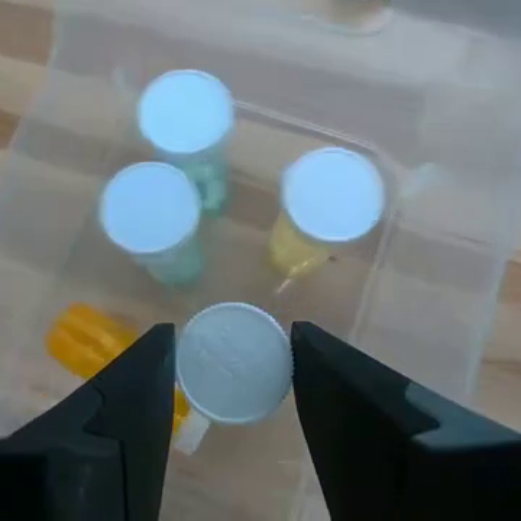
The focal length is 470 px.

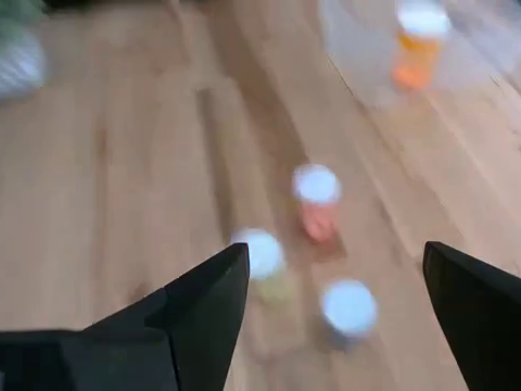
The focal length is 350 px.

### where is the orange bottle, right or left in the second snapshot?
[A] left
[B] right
B

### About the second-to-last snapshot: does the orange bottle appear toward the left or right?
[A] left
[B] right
A

